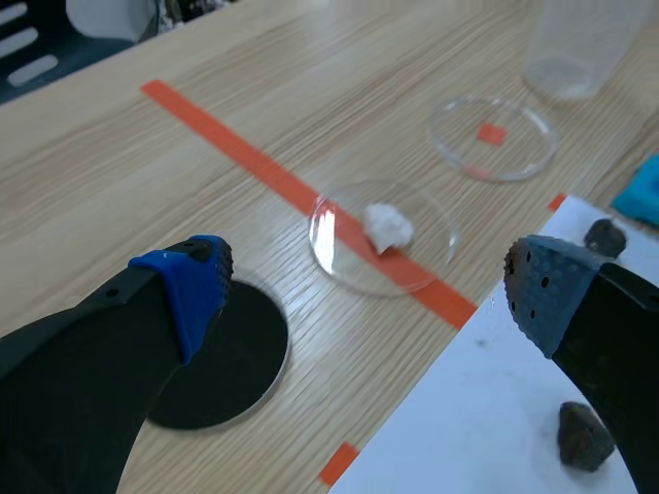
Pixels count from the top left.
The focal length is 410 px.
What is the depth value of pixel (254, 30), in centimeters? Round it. 39 cm.
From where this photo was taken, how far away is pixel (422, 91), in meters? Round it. 0.34 m.
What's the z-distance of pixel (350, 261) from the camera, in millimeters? 241 mm.
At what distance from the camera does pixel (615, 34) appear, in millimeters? 286 mm.
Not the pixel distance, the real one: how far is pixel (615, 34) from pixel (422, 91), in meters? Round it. 0.14 m.
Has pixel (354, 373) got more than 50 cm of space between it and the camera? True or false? False.
